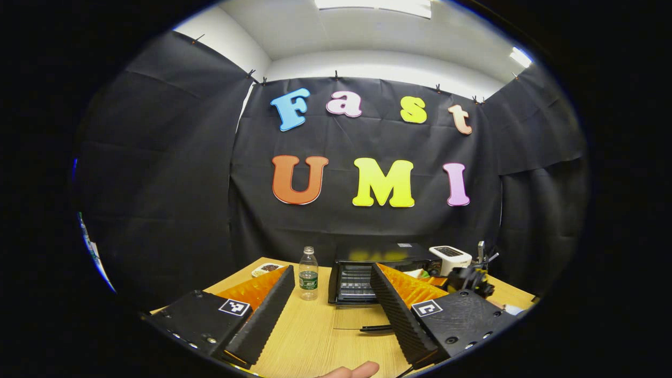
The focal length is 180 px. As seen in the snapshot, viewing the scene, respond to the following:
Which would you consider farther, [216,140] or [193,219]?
[216,140]

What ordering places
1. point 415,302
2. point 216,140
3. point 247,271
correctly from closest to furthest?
point 415,302
point 247,271
point 216,140

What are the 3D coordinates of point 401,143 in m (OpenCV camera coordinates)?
(0.386, -0.308, 0.926)

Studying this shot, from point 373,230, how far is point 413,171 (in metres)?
0.437

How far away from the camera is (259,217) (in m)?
0.876

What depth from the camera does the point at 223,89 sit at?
0.694 m

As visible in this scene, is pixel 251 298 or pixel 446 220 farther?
pixel 446 220

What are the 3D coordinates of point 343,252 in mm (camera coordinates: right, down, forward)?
(24, 219, 493)

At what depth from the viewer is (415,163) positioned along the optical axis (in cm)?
91.1

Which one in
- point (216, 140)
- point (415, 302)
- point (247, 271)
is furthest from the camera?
point (216, 140)

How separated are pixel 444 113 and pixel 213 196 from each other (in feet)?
5.117

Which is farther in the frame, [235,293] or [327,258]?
[327,258]

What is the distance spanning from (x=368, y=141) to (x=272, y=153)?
552mm

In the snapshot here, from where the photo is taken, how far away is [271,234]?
86.7 centimetres

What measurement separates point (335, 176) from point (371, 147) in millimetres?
279

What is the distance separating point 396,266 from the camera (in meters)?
0.399

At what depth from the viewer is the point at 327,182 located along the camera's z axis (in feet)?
2.961

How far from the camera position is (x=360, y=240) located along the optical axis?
33.59 inches

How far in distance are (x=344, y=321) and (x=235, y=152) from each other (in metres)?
1.088

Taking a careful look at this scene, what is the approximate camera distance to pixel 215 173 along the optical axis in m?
0.753

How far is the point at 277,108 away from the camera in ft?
3.152

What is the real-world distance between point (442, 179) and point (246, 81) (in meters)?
1.477

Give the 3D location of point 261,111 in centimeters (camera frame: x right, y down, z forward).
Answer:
(-49.3, -58.2, 95.4)
